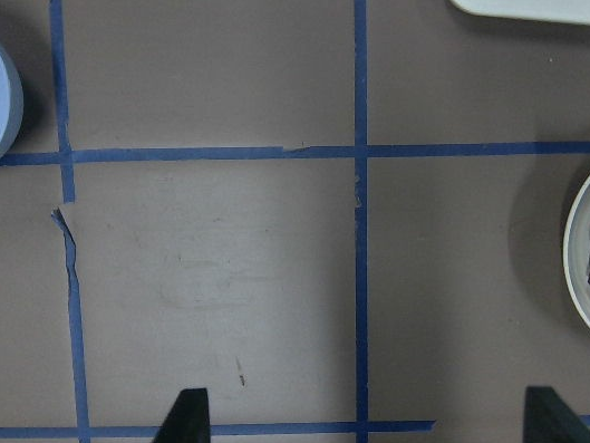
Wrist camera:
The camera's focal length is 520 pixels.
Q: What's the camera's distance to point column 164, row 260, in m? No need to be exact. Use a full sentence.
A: The camera sees point column 164, row 260 at a depth of 0.44 meters.
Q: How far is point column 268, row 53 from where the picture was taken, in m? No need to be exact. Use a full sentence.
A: The camera is separated from point column 268, row 53 by 0.42 meters.
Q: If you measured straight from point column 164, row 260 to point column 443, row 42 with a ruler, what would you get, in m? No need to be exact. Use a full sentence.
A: The straight-line distance between point column 164, row 260 and point column 443, row 42 is 0.29 meters.
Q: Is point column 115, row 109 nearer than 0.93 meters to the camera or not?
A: yes
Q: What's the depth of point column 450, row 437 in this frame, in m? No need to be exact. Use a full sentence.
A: The camera depth at point column 450, row 437 is 0.45 meters.
